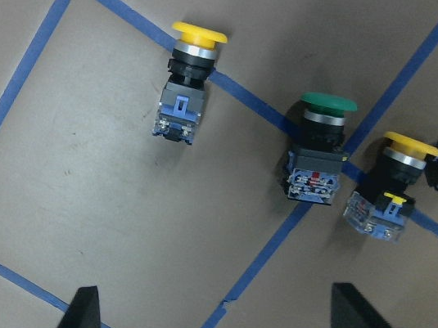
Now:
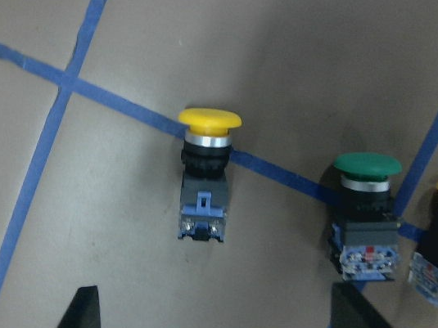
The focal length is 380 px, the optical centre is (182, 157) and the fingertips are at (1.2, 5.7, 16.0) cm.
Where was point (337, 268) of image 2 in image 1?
[285, 190]
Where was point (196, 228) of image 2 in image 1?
[170, 128]
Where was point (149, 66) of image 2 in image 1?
out of view
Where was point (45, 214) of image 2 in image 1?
[34, 98]
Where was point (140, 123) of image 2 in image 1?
[135, 30]
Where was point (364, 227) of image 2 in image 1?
[315, 155]
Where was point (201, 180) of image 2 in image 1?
[182, 85]
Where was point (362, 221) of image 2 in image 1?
[314, 149]
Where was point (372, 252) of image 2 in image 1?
[316, 177]
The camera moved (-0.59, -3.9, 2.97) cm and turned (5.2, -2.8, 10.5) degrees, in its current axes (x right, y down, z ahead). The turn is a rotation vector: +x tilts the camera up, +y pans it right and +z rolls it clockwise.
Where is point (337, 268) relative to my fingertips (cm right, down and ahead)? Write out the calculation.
Same point in image 1: (285, 190)
Lens distortion: small
With the camera's turn undone = (285, 190) rotated by (-5.2, 2.8, -10.5) degrees = (314, 204)
Disparity in y = 204 − 268 = -64 px
Pixels from centre = 204 − 157 = 47 px
Depth = (focal length × move down − pixels from centre × move ahead) ÷ disparity = (380 × (-3.9) − 47 × 2.97) ÷ (-64) = (-1482 − 139.59) ÷ (-64) = -1621.59 ÷ (-64) = 25.3 cm
Right of the camera = (x − centre x) × depth ÷ focal length = (337 − 182) × 25.3 ÷ 380 = 10.3 cm
Down from the camera = (y − centre y) × depth ÷ focal length = (268 − 157) × 25.3 ÷ 380 = 7.4 cm
From the fingertips = (right, down, depth) − fingertips = (10.3, 7.4, 25.3) − (1.2, 5.7, 16.0) = (9.1, 1.7, 9.3) cm
Between the fingers? no
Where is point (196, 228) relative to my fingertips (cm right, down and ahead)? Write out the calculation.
Same point in image 1: (170, 128)
Lens distortion: small
With the camera's turn undone = (170, 128) rotated by (-5.2, 2.8, -10.5) degrees = (187, 163)
Disparity in y = 163 − 228 = -65 px
Pixels from centre = 163 − 157 = 6 px
Depth = (focal length × move down − pixels from centre × move ahead) ÷ disparity = (380 × (-3.9) − 6 × 2.97) ÷ (-65) = (-1482 − 17.82) ÷ (-65) = -1499.82 ÷ (-65) = 23.1 cm
Right of the camera = (x − centre x) × depth ÷ focal length = (196 − 182) × 23.1 ÷ 380 = 0.9 cm
Down from the camera = (y − centre y) × depth ÷ focal length = (228 − 157) × 23.1 ÷ 380 = 4.3 cm
From the fingertips = (right, down, depth) − fingertips = (0.9, 4.3, 23.1) − (1.2, 5.7, 16.0) = (-0.3, -1.4, 7.1) cm
Between the fingers? no
